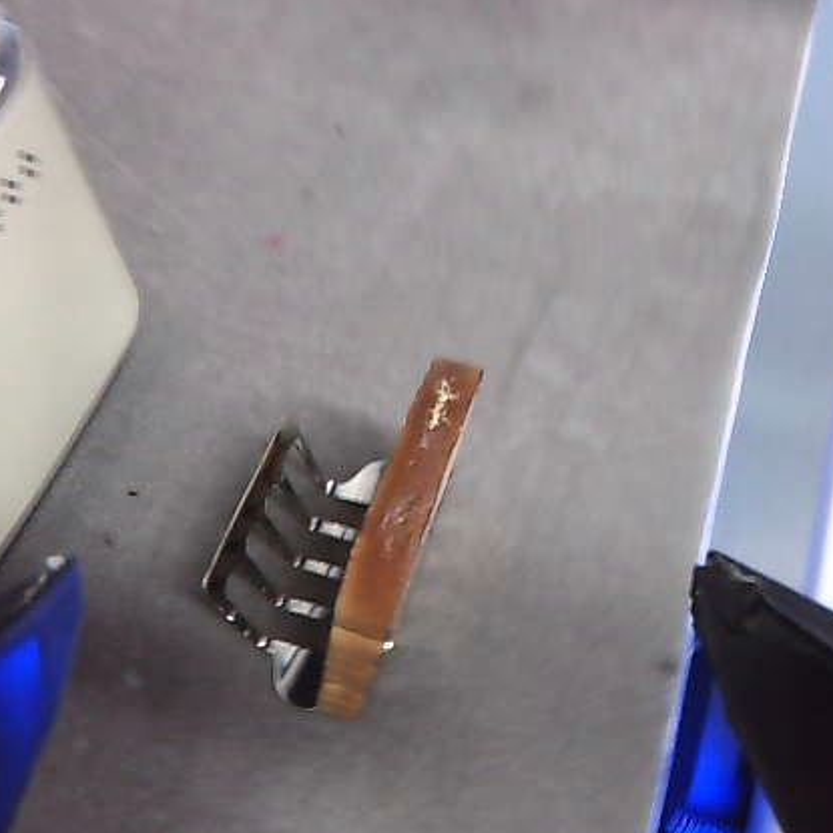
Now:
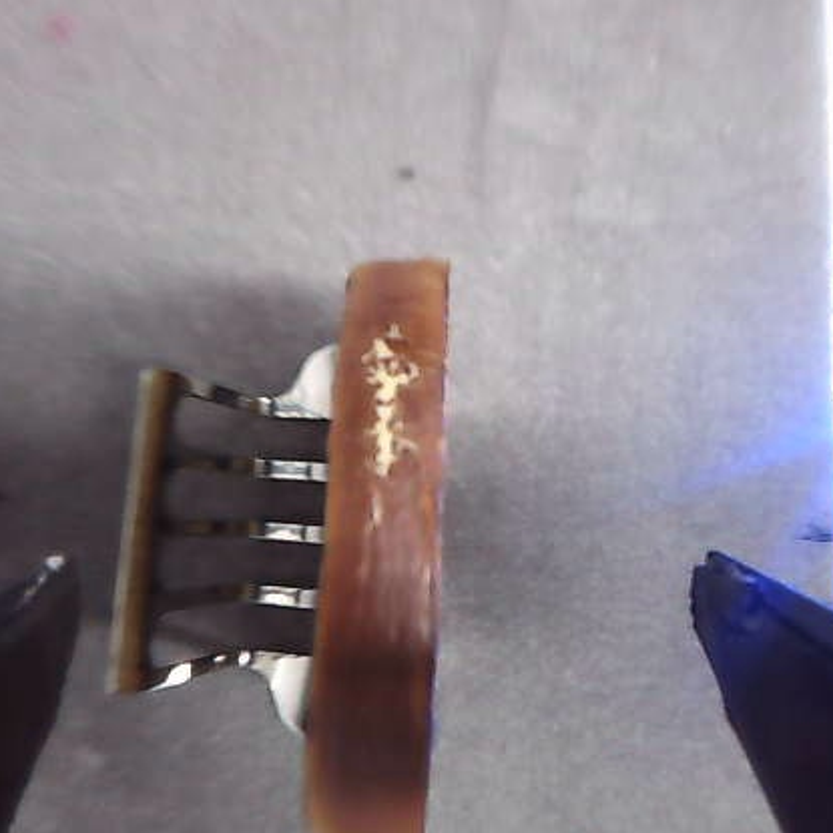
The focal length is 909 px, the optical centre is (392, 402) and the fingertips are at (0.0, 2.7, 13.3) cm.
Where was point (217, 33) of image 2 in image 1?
[370, 271]
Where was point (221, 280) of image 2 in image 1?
[326, 405]
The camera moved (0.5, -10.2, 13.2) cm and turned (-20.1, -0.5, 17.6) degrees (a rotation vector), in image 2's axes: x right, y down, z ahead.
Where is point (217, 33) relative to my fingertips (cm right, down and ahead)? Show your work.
Match in image 1: (370, 271)
Lens distortion: small
Without the rotation = (370, 271) rotated by (20.1, 0.5, -17.6) degrees = (279, -68)
Disparity in y = -68 - 33 = -101 px
Pixels from centre = -68 - 402 = -470 px
Depth = (focal length × move down - pixels from centre × move ahead) / disparity = (909 × (-10.2) - (-470) × 13.2) / (-101) = (-9271.8 - (-6204)) / (-101) = -3067.8 / (-101) = 30.4 cm
Right of the camera = (x - centre x) × depth / focal length = (217 - 392) × 30.4 / 909 = -5.9 cm
Down from the camera = (y - centre y) × depth / focal length = (33 - 402) × 30.4 / 909 = -12.3 cm
Offset = (right, down, depth) - fingertips = (-5.9, -12.3, 30.4) - (0.0, 2.7, 13.3) = (-5.9, -15.0, 17.1) cm
Is that point where the fingertips would close? no
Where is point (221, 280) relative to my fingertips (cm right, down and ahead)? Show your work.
Match in image 1: (326, 405)
Lens distortion: small
Without the rotation = (326, 405) rotated by (20.1, 0.5, -17.6) degrees = (284, 99)
Disparity in y = 99 - 280 = -181 px
Pixels from centre = 99 - 402 = -303 px
Depth = (focal length × move down - pixels from centre × move ahead) / disparity = (909 × (-10.2) - (-303) × 13.2) / (-181) = (-9271.8 - (-3999.6)) / (-181) = -5272.2 / (-181) = 29.1 cm
Right of the camera = (x - centre x) × depth / focal length = (221 - 392) × 29.1 / 909 = -5.5 cm
Down from the camera = (y - centre y) × depth / focal length = (280 - 402) × 29.1 / 909 = -3.9 cm
Offset = (right, down, depth) - fingertips = (-5.5, -3.9, 29.1) - (0.0, 2.7, 13.3) = (-5.5, -6.6, 15.8) cm
Is that point where the fingertips would close? no
